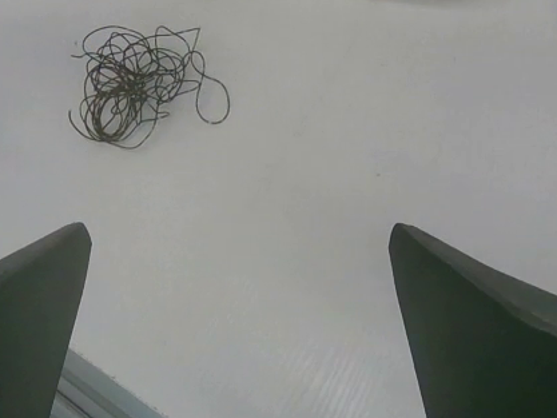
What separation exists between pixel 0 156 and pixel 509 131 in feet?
1.65

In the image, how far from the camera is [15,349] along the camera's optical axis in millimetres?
102

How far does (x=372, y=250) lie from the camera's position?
0.43m

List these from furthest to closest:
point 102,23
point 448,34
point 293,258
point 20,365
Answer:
point 102,23
point 448,34
point 293,258
point 20,365

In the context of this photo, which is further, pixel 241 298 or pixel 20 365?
pixel 241 298

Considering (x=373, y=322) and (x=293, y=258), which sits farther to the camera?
(x=293, y=258)

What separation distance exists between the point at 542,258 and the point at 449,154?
0.358 ft

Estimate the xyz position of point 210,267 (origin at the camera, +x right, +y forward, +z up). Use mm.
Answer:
(-59, 451, -50)

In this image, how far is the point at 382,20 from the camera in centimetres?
51.9

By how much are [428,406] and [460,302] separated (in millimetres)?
35

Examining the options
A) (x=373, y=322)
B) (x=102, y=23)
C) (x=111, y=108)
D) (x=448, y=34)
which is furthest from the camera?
(x=102, y=23)

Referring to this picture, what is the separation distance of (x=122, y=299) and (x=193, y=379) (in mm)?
96

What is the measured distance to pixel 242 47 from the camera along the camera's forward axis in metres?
0.54

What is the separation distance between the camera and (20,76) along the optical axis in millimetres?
579

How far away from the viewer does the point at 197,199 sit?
0.48 metres

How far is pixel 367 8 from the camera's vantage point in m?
0.53

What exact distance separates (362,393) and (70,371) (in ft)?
0.80

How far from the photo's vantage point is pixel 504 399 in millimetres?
91

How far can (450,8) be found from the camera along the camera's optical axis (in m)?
0.51

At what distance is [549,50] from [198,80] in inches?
13.02

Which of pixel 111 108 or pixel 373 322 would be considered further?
pixel 111 108

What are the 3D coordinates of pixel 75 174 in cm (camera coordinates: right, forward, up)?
(-20.6, 51.2, 3.5)

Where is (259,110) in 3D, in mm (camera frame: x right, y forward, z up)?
(-19, 504, 97)
